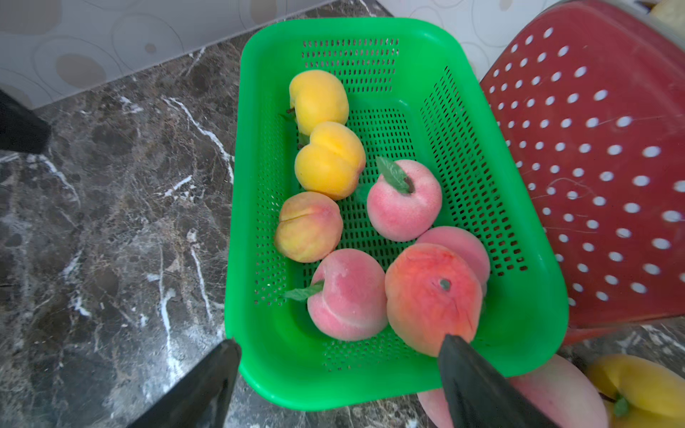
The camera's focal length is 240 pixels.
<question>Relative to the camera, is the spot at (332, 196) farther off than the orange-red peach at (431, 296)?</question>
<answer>Yes.</answer>
